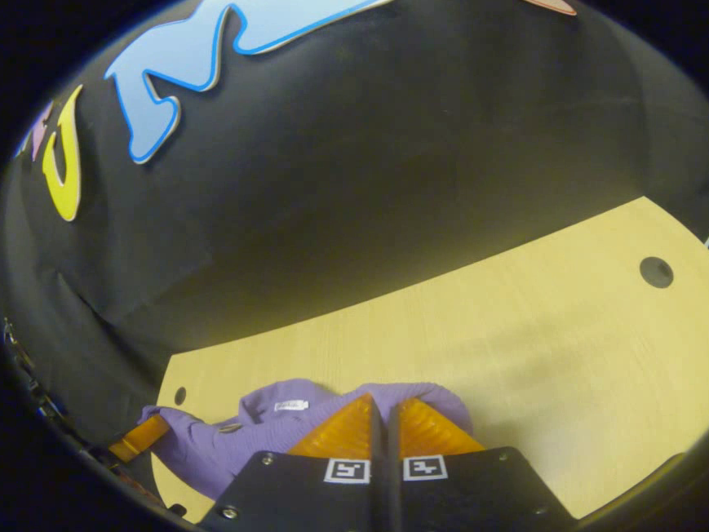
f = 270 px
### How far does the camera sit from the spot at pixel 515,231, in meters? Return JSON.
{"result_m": 0.325}

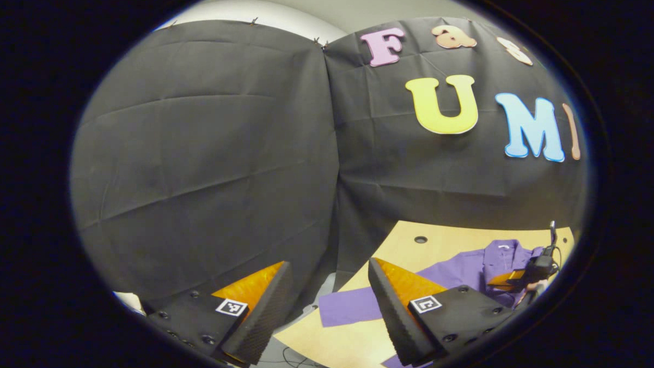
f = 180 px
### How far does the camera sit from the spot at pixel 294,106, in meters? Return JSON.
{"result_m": 0.903}

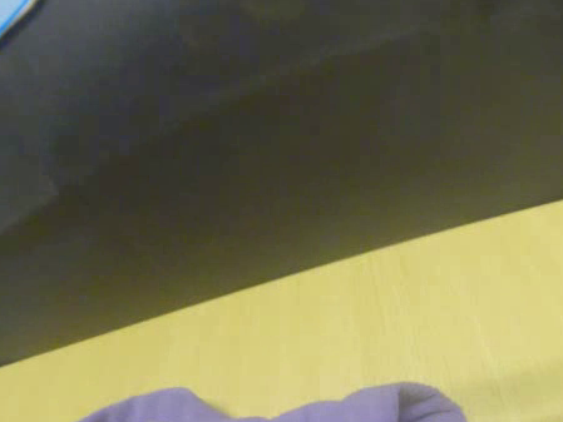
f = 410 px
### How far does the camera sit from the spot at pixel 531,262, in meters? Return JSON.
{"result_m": 0.279}

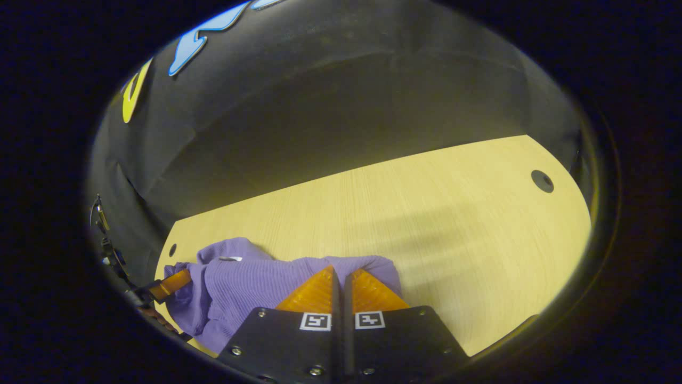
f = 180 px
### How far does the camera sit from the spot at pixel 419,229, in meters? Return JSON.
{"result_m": 0.179}

